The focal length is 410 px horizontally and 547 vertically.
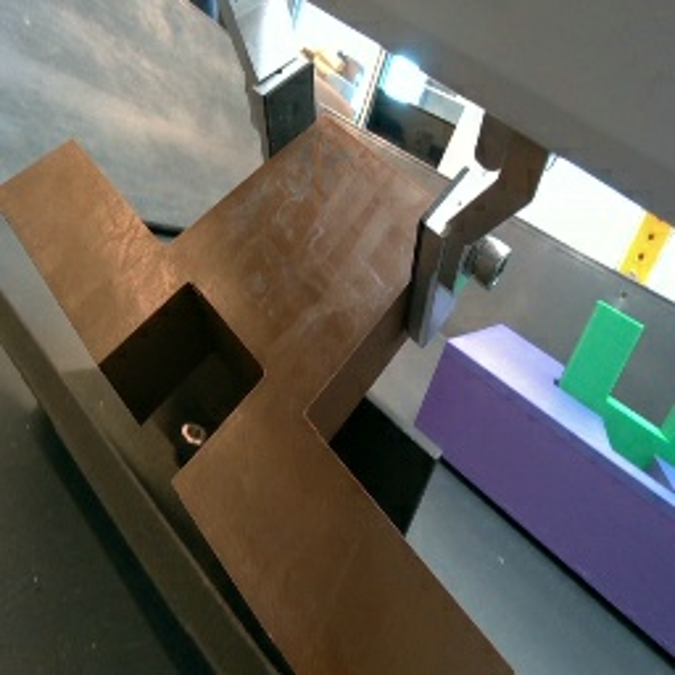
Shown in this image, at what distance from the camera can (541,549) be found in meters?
0.233

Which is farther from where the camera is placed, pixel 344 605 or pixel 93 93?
pixel 93 93

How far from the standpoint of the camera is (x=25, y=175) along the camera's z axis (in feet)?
0.428

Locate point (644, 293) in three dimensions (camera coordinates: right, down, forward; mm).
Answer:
(358, -37, 464)

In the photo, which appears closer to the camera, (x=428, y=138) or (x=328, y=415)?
(x=328, y=415)

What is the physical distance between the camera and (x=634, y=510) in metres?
0.206

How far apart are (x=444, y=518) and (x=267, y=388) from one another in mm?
147

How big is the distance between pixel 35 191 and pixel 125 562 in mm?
90

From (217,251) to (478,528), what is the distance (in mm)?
178

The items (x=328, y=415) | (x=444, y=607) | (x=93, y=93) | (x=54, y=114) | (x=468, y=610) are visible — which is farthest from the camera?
(x=93, y=93)

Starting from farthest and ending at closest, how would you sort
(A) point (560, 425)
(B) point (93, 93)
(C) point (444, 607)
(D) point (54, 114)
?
(B) point (93, 93) → (D) point (54, 114) → (A) point (560, 425) → (C) point (444, 607)

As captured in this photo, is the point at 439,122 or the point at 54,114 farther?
the point at 439,122

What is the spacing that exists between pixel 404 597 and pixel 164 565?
0.046m

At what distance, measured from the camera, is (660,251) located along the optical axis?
0.498 m

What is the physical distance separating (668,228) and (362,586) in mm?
596

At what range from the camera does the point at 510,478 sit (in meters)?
0.235

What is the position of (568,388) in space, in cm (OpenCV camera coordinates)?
(17.8, 2.9, 30.6)

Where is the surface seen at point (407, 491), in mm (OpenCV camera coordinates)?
(26, 38, 136)

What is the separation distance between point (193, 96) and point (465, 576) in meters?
0.392

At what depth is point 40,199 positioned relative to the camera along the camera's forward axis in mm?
126

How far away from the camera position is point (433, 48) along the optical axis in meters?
0.072

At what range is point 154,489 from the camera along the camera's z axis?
0.427 ft

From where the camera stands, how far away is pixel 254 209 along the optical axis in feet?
0.409
